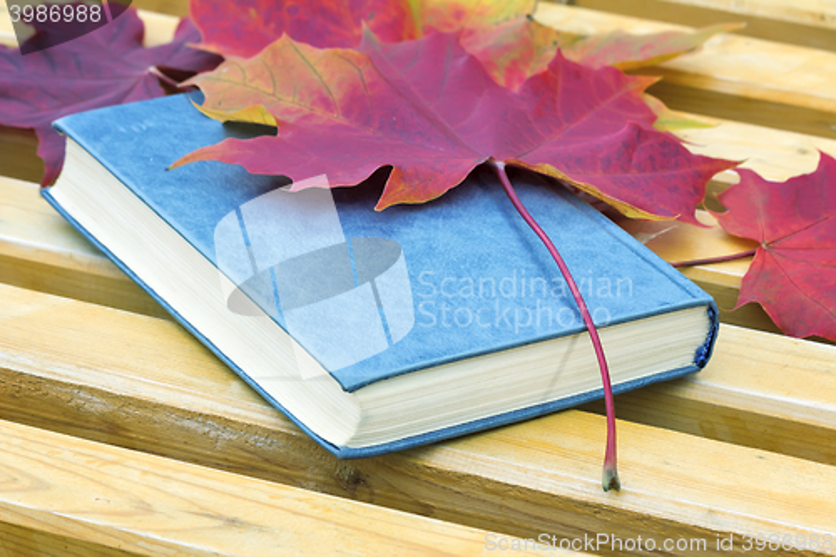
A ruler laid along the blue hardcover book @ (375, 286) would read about 21 centimeters.
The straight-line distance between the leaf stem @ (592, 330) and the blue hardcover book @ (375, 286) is 7 centimeters.
